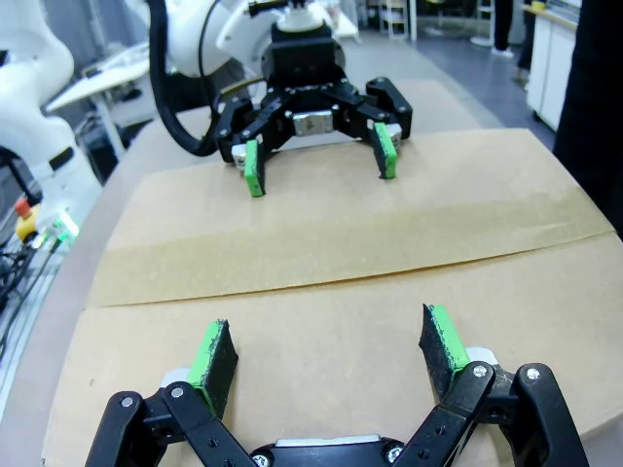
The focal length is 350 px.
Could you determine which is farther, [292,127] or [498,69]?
[498,69]

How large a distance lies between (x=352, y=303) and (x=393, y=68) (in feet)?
10.953

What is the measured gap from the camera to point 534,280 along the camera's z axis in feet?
0.512

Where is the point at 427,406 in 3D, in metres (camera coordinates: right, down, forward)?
(0.044, 0.063, 0.120)

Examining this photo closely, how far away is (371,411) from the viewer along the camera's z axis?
0.403 ft

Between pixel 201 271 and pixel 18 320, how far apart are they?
0.550 meters

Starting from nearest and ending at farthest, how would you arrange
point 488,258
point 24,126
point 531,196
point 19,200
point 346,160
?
point 488,258, point 531,196, point 346,160, point 24,126, point 19,200

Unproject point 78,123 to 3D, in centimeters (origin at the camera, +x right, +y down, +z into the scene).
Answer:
(-255.4, -129.5, 312.4)

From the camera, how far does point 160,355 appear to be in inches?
5.85

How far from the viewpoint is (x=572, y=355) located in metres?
0.119

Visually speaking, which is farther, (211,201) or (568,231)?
(211,201)

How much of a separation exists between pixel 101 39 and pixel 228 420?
4888 millimetres

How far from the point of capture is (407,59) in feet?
10.337

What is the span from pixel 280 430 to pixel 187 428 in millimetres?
51

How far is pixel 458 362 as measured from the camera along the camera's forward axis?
10.0cm

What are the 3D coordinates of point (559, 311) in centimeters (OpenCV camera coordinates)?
(11.9, 3.4, 13.9)

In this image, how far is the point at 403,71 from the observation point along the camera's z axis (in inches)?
114.28

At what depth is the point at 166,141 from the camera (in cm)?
56.8

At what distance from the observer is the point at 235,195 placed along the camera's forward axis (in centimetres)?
23.8

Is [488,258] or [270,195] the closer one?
[488,258]

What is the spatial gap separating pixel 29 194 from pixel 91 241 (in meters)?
2.679

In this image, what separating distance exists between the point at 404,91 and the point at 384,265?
537 mm

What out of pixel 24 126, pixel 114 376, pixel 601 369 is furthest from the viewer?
pixel 24 126
